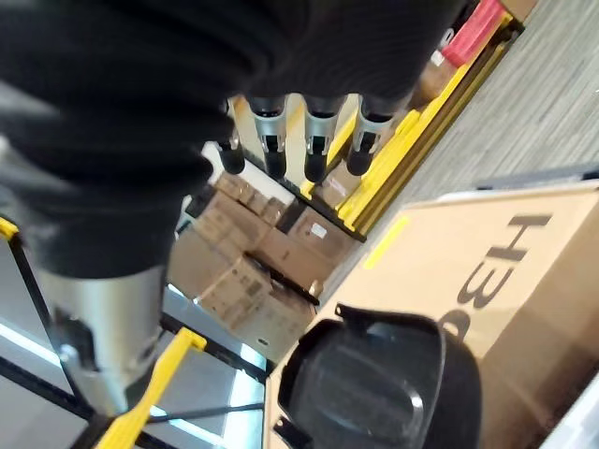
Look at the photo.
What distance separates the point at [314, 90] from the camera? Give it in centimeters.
9.5cm
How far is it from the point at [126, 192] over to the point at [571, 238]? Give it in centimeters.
30.2cm
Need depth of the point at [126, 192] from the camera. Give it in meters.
0.086m
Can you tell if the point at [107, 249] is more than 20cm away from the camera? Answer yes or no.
No
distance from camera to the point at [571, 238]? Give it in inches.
8.9in
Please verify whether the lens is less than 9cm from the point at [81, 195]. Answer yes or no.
Yes
